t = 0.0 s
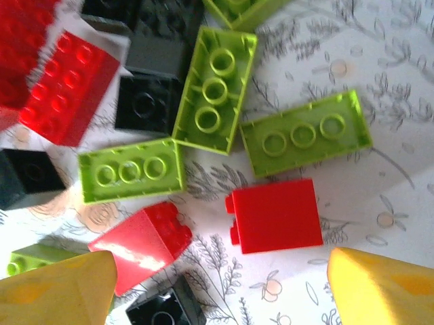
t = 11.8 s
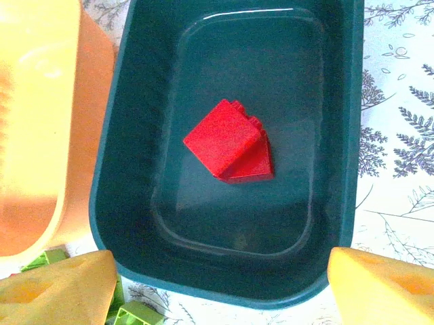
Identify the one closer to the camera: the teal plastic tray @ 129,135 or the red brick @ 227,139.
the red brick
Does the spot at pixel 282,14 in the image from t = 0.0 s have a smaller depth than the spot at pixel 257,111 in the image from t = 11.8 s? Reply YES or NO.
YES
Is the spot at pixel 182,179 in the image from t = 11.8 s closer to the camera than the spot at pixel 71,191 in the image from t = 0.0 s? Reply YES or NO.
NO
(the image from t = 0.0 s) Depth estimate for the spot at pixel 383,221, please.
14.6 cm
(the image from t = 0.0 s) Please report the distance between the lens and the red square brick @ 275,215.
12.5 cm
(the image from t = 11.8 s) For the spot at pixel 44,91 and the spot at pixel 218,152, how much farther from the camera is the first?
13.7 cm
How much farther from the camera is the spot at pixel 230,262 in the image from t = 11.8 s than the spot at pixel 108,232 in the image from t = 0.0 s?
6.3 cm
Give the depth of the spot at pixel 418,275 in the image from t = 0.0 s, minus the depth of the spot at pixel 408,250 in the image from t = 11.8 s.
-11.0 cm
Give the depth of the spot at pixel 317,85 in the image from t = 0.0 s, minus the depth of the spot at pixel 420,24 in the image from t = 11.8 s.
-5.3 cm
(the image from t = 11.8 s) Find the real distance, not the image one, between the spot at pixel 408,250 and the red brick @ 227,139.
14.7 cm
